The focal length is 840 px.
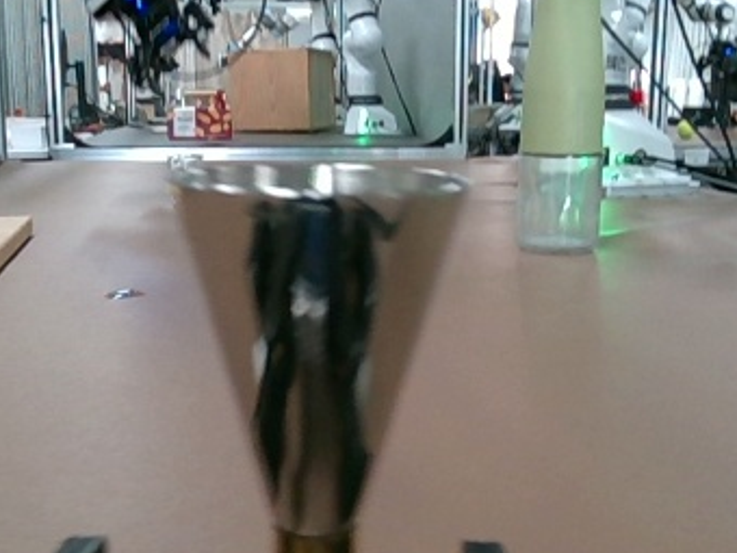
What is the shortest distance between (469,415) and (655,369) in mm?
115

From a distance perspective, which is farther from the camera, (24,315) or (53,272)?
(53,272)

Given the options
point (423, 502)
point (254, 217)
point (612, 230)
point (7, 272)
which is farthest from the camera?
point (612, 230)

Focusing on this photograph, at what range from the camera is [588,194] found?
28.03 inches

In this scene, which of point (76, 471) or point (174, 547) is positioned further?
point (76, 471)

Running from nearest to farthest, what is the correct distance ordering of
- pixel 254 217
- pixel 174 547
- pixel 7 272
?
1. pixel 254 217
2. pixel 174 547
3. pixel 7 272

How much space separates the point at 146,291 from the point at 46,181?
0.85 metres

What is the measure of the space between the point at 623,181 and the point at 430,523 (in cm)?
93.9

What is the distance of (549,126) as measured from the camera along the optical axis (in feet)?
2.31

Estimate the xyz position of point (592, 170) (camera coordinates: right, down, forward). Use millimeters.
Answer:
(188, -89, 710)

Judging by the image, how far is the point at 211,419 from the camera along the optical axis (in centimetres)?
33.7

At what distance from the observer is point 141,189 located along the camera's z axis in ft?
3.97

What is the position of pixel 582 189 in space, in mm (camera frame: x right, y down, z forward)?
(178, -73, 709)

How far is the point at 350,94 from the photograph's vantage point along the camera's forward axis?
3044 millimetres

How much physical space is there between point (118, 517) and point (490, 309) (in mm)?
315

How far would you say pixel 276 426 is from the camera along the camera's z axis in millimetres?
136

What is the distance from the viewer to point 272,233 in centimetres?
13.1

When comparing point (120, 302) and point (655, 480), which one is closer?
point (655, 480)

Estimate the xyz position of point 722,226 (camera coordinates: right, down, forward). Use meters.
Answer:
(0.361, -0.051, 0.868)

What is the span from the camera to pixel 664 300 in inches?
21.64

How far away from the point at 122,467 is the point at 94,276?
0.34 meters

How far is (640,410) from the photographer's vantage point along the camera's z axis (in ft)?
1.16

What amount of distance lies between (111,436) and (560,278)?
38.8 centimetres
